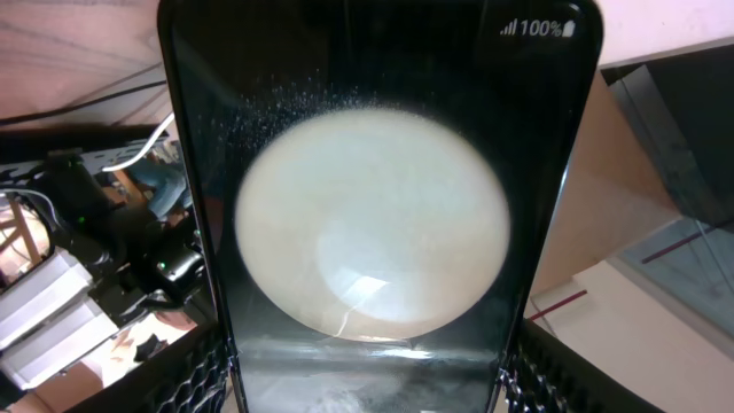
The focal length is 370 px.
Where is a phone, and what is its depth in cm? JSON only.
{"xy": [477, 67], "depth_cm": 6.2}
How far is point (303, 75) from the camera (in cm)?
6.3
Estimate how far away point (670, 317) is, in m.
2.271
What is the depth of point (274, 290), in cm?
8.1
